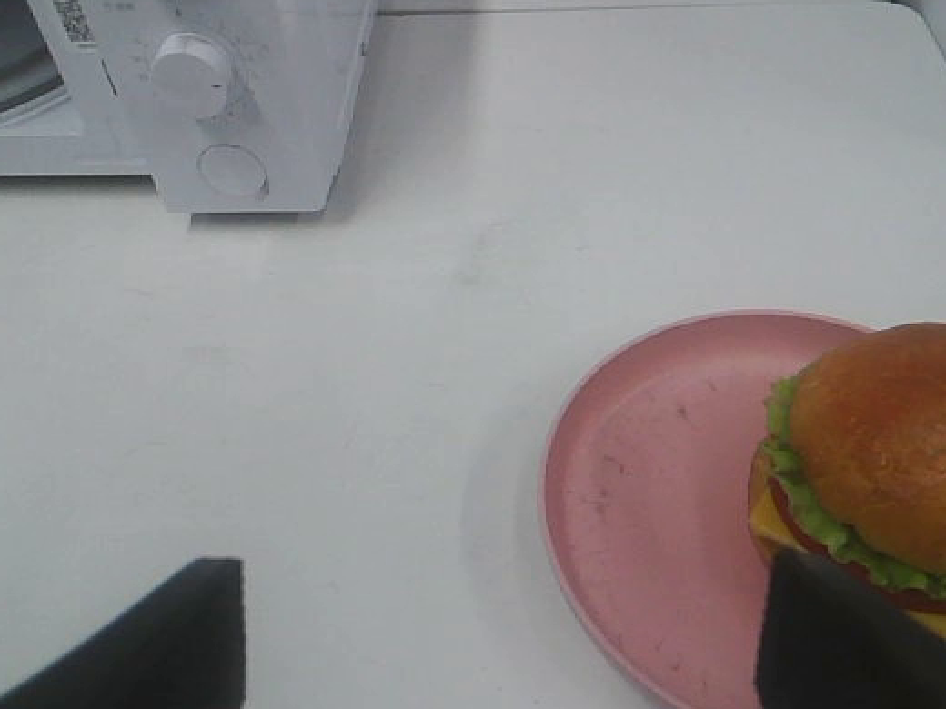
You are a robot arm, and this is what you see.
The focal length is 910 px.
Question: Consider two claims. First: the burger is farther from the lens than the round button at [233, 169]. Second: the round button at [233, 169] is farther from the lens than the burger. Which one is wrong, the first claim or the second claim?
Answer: the first claim

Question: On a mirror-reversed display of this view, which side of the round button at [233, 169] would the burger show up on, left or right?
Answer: left

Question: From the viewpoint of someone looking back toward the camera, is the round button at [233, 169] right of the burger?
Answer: yes

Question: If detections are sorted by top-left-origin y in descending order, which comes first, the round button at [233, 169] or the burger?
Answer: the burger

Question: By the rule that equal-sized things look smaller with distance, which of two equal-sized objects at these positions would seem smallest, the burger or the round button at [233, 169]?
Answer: the round button

